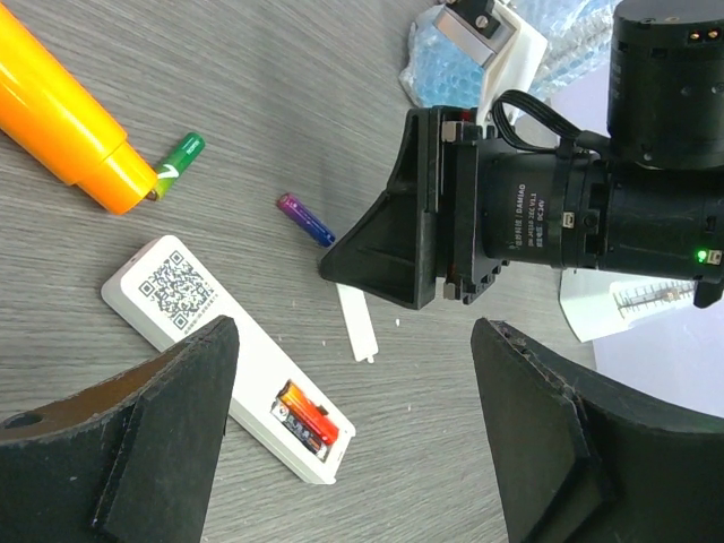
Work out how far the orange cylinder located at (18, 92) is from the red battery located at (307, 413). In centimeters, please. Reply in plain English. The distance is about 18.2 cm.
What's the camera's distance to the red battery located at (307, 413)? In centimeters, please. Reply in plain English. Around 25.2 cm.
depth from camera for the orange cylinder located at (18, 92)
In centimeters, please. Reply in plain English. That's 17.1 cm.
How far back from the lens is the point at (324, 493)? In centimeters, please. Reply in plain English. Maybe 27.5 cm.
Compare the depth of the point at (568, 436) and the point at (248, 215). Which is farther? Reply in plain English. The point at (248, 215), I'd say.
